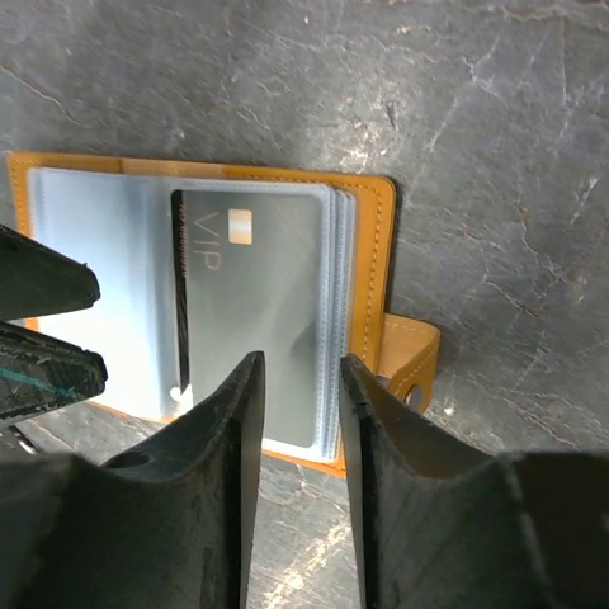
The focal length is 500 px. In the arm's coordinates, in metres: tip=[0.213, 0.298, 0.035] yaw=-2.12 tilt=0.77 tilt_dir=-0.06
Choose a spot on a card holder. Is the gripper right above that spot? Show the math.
Card holder: pixel (404, 358)
Where the gripper would land: (320, 350)
Gap right in the picture ≈ 0.027 m
Gap up in the picture ≈ 0.000 m
Picture right, in the arm's axes = (cos(yaw), sin(yaw)) = (cos(-2.12), sin(-2.12)) = (-0.522, -0.853)
Picture up, in the arm's axes = (-sin(yaw), cos(yaw)) = (0.853, -0.522)
Move = gap right × picture right + gap up × picture up = 0.027 × (-0.522, -0.853) + 0.000 × (0.853, -0.522) = (-0.014, -0.023) m
Goal = tip + move = (0.213, 0.298) + (-0.014, -0.023) = (0.199, 0.275) m
Length of the move = √((-0.014)² + (-0.023)²) = 0.027 m
Lined up (within 0.02 m)? 0.027 ≥ 0.02, so no
